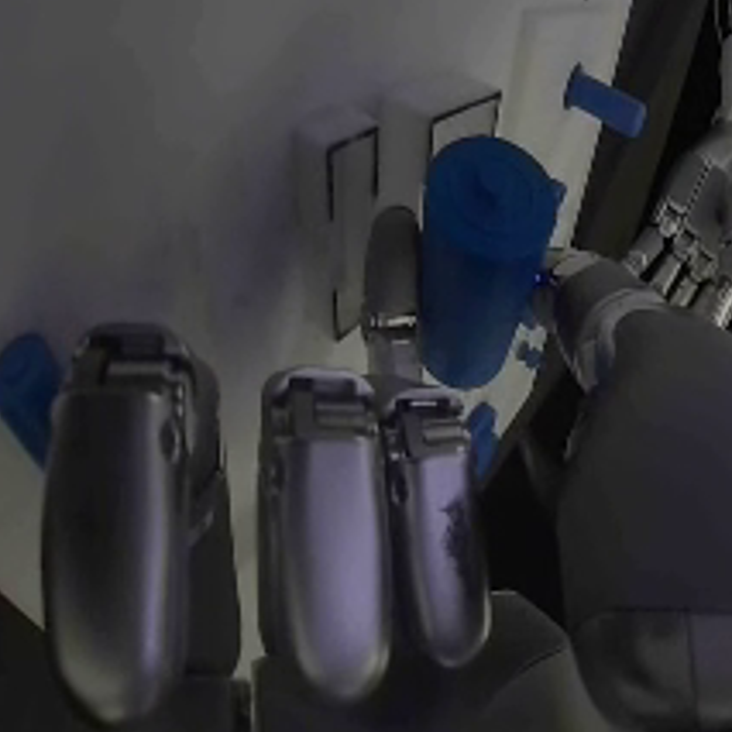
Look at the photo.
**Question:** Work out how far point 183,135 is from the camera's viewpoint.
1) 20.1 centimetres
2) 9.7 centimetres
**Answer:** 2

**Question:** What distance is there between point 149,180 and point 225,1?
1) 1.7 centimetres
2) 1.2 centimetres
3) 3.4 centimetres
4) 2.4 centimetres
**Answer:** 3

**Question:** which one closer to camera, point 252,307 or point 252,49?
1) point 252,49
2) point 252,307
**Answer:** 1

**Question:** I'm wondering how far point 173,187 is from point 183,135.
**Answer:** 1.0 centimetres

**Question:** How far into the scene is point 149,180, counting from the camera?
1) 9.5 centimetres
2) 77.5 centimetres
3) 38.6 centimetres
4) 19.2 centimetres
**Answer:** 1

**Question:** So how far away from us is point 104,197 in this picture?
1) 9.0 centimetres
2) 3.7 centimetres
3) 5.7 centimetres
**Answer:** 1

**Question:** For this image, determine the depth of point 225,1.
1) 8.8 centimetres
2) 4.9 centimetres
**Answer:** 1

**Question:** depth of point 173,187
1) 10.1 centimetres
2) 5.2 centimetres
**Answer:** 1

